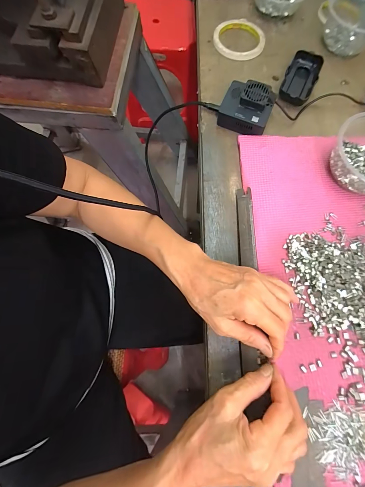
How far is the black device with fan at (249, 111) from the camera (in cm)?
38.7
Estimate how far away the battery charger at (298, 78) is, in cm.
42.2
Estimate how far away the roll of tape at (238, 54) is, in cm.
46.4
